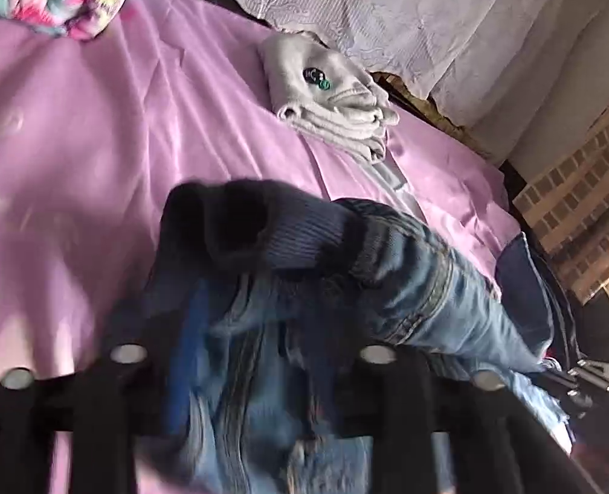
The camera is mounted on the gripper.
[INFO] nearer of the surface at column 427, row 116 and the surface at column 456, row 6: the surface at column 456, row 6
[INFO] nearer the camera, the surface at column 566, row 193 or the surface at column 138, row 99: the surface at column 138, row 99
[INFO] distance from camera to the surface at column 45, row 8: 240 mm
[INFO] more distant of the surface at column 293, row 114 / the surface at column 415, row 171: the surface at column 415, row 171
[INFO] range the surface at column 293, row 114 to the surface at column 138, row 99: 278 mm
